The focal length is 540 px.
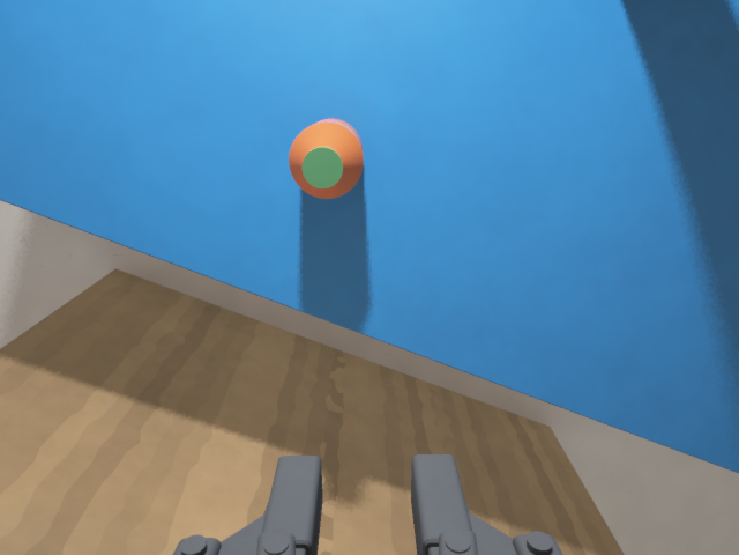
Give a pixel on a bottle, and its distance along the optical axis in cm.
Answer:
(327,158), 39.8 cm

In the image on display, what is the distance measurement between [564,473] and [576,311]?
769 mm

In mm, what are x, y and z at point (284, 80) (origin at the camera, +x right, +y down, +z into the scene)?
(-81, -188, 520)

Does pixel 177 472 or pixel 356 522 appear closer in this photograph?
pixel 177 472

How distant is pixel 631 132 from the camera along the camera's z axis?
0.540 m

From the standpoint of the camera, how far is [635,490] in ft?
4.900

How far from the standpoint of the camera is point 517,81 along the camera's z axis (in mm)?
524

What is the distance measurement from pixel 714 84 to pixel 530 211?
0.208 metres

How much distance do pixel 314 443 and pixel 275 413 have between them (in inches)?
3.72

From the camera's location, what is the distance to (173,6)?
49.9 cm

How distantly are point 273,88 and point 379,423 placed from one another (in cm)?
76.3

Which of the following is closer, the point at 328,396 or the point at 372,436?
the point at 372,436

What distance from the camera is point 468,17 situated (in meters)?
0.506

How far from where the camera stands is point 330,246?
0.572m

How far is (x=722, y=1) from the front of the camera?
50.5 centimetres

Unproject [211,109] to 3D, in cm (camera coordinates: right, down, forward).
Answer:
(-15.3, -16.3, 52.7)

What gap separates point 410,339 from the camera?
606 millimetres

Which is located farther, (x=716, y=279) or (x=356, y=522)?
(x=356, y=522)
